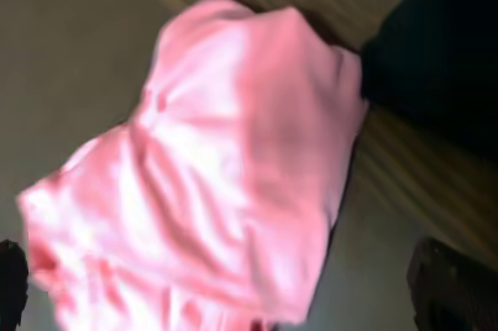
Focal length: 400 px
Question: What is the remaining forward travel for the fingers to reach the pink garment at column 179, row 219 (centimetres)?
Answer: 9.2 cm

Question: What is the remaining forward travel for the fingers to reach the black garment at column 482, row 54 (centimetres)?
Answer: 12.5 cm

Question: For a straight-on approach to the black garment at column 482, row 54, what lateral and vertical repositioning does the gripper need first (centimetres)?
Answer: 13.9 cm right / 1.3 cm up

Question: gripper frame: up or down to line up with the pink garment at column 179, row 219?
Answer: Down

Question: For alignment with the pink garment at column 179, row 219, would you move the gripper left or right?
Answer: Left

